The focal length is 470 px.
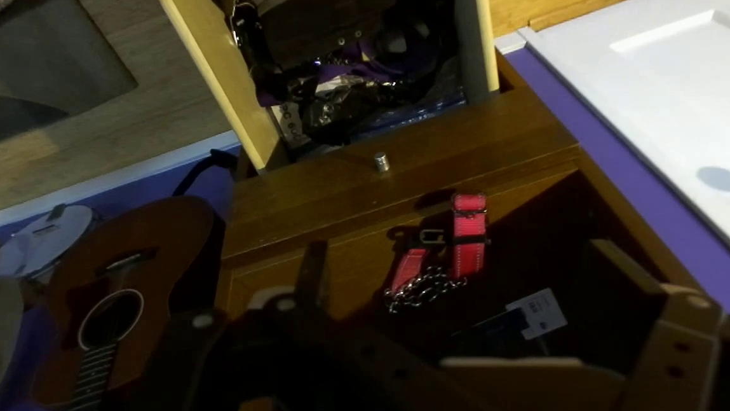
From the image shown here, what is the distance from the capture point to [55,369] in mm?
776

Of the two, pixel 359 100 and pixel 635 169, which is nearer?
pixel 359 100

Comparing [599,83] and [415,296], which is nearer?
[415,296]

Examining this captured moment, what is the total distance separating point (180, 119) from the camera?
1.515 m

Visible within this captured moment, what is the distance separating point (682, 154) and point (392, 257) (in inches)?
29.70

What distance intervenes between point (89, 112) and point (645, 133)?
1529mm

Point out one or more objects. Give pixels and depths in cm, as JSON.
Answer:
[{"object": "pink straps", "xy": [469, 254], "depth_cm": 43.5}, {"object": "shelf", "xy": [353, 263], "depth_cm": 46.6}, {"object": "card", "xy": [538, 314], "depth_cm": 54.3}, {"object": "open drawer", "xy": [212, 69], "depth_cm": 48.7}]

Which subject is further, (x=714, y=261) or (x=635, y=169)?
(x=635, y=169)

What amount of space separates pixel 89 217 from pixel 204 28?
0.958 metres

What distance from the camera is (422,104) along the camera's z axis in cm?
66.4

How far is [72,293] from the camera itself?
908 millimetres

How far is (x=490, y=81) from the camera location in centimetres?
53.3

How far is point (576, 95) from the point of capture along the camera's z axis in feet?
3.821

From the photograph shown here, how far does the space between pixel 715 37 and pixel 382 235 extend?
125.1 centimetres

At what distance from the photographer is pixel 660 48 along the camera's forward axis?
1236 millimetres

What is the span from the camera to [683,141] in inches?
36.89

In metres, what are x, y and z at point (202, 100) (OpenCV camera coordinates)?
(-0.517, -0.334, 1.485)

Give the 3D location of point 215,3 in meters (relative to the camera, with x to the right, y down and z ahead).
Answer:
(-0.183, -0.247, 0.572)
